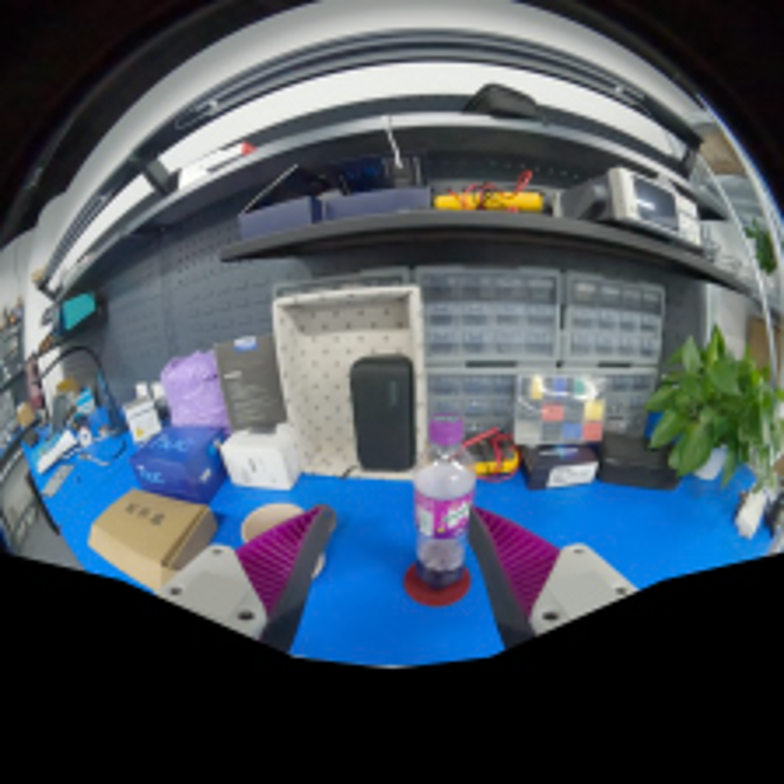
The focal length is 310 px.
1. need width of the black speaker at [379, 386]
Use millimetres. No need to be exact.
Roughly 98 mm.
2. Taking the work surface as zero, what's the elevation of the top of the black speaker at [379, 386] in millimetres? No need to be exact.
Roughly 223 mm.
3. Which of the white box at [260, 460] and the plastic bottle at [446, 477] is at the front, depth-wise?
The plastic bottle.
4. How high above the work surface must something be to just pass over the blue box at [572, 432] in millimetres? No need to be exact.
Roughly 91 mm.
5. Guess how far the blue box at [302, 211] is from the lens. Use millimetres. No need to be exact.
Roughly 425 mm.
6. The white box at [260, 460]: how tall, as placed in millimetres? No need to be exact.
Roughly 92 mm.
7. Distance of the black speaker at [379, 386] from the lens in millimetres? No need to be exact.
Roughly 504 mm.
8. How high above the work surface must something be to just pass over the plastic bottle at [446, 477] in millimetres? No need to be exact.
Roughly 238 mm.
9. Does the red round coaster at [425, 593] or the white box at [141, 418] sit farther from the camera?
The white box.
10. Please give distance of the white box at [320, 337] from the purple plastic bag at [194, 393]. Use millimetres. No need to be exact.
Roughly 327 mm.
